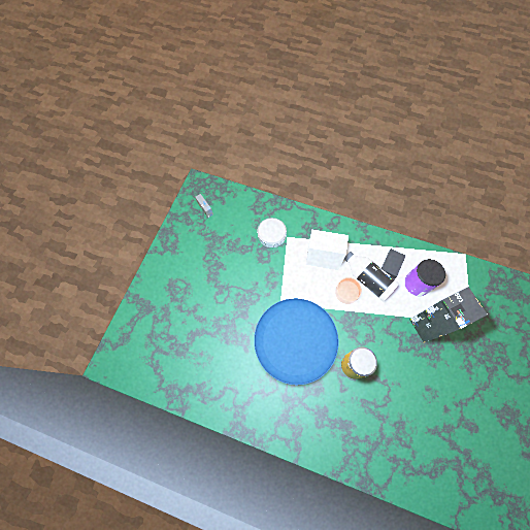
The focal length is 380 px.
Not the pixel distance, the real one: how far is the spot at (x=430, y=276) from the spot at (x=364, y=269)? around 16.6 centimeters
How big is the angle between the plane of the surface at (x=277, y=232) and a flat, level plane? around 1 deg
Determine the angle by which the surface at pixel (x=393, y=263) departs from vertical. around 90 deg
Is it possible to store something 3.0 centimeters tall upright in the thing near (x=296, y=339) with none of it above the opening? no
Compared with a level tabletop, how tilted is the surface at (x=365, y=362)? around 0 deg
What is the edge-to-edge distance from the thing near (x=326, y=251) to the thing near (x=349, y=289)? around 3.4 centimeters
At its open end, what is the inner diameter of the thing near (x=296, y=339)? around 21.8 centimeters
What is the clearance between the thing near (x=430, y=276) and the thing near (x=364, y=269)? around 2.8 centimeters
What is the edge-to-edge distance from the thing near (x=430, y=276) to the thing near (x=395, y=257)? around 2.4 centimeters
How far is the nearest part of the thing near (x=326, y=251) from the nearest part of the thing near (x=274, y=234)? around 7.2 centimeters
